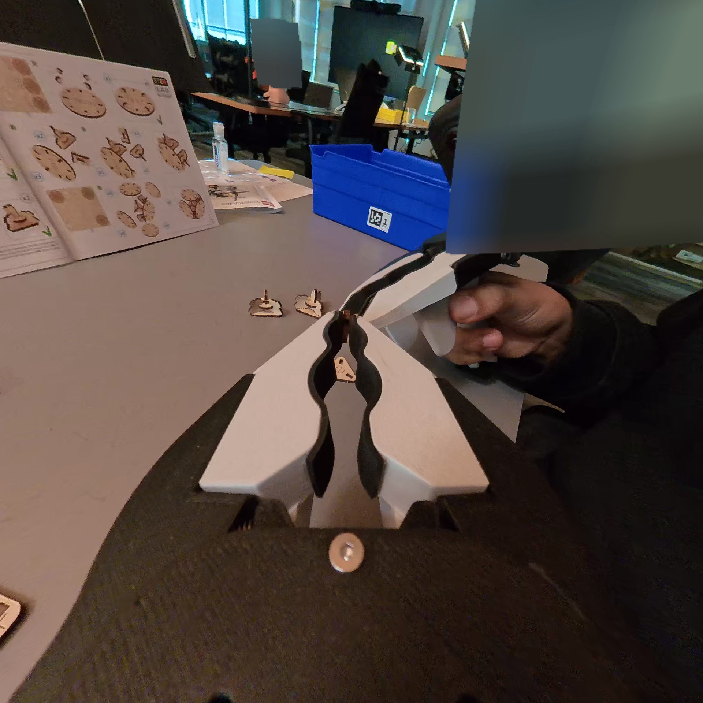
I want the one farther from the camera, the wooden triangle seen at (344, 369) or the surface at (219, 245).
The surface at (219, 245).
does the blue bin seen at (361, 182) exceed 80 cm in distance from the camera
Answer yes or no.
No.
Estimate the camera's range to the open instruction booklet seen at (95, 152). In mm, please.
~302 mm.
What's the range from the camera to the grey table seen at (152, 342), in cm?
~24.0 cm.
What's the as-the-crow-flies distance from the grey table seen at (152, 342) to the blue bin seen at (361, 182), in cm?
~37.6 cm.
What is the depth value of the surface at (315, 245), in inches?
~17.2 in.
